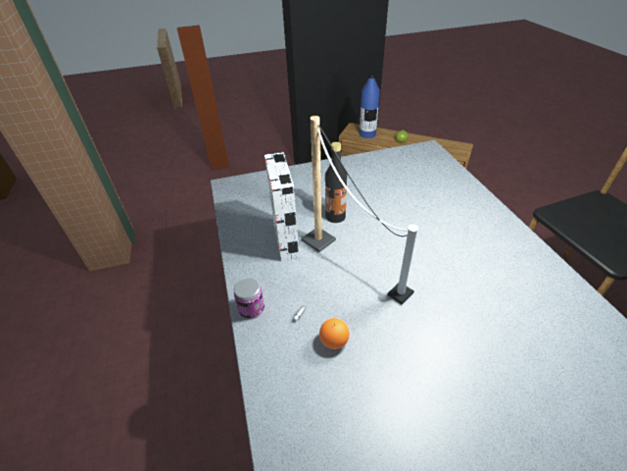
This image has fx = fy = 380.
- What's the z-distance of the spot at pixel (337, 332) from the camera, in cm? Number only.
= 98.1
- What's the z-distance of the bottle at (335, 188) from the camera, in cm? Number only.
= 130.0
- What's the z-distance of the box at (282, 205) from the camera, in cm? Number only.
= 111.7
- What's the z-distance of the spot at pixel (289, 243) from the camera, in cm? Number only.
= 122.4
- What's the z-distance of the jar at (249, 297) from the camera, in cm? Number only.
= 104.3
- What's the z-distance of the spot at pixel (240, 313) from the camera, in cm? Number only.
= 110.0
